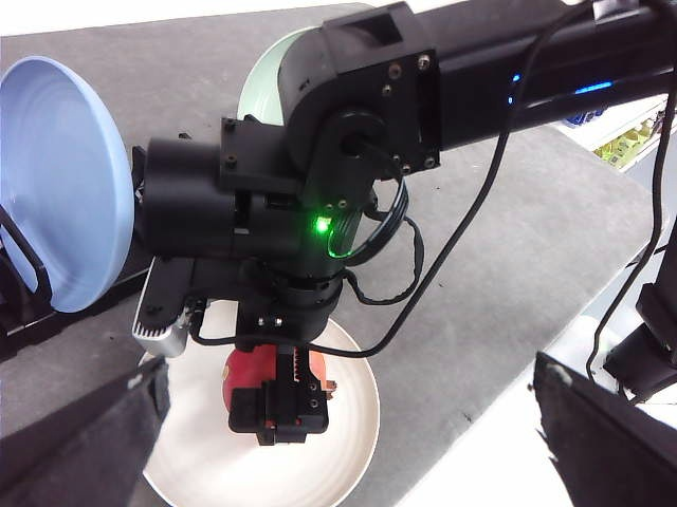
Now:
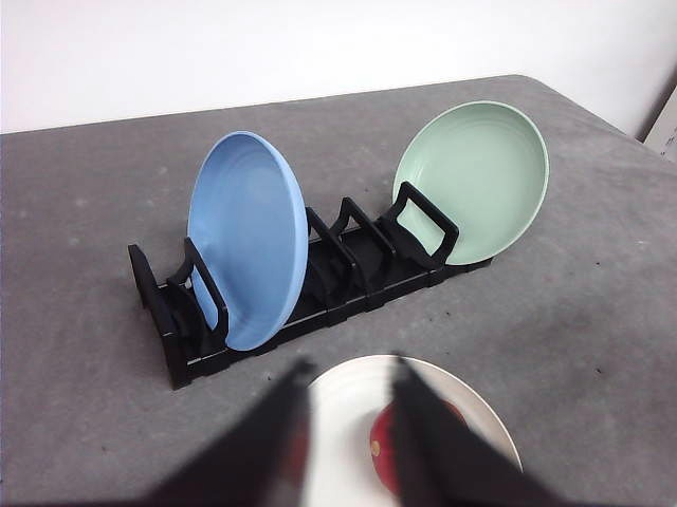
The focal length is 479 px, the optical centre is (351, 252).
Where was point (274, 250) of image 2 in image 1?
[96, 197]
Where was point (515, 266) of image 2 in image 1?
hidden
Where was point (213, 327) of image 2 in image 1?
[34, 291]
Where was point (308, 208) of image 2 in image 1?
[137, 147]
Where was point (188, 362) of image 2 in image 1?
[8, 333]
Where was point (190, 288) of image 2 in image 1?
[2, 250]
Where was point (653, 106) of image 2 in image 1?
hidden
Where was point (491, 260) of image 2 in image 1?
hidden
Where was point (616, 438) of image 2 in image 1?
[455, 342]
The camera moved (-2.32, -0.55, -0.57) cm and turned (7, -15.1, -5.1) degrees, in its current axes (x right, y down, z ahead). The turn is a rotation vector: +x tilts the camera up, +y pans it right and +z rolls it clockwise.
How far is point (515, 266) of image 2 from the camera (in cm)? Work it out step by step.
In image 1: hidden, so can't triangulate
Depth by eye ≈ 62.7 cm
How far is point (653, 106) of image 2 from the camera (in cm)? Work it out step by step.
In image 1: hidden, so can't triangulate
Depth by eye ≈ 151.0 cm
